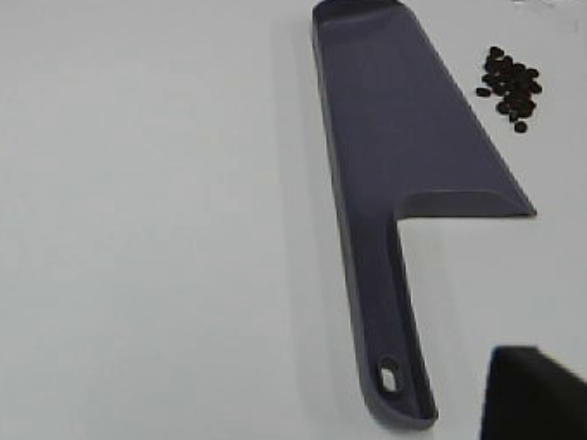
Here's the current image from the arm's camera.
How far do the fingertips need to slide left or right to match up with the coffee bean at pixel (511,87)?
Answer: 0.167 m right
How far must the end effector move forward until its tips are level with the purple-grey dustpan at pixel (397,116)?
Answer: 0.330 m
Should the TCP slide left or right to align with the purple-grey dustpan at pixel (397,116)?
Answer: right
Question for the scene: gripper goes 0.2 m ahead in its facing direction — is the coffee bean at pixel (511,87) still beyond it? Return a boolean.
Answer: true
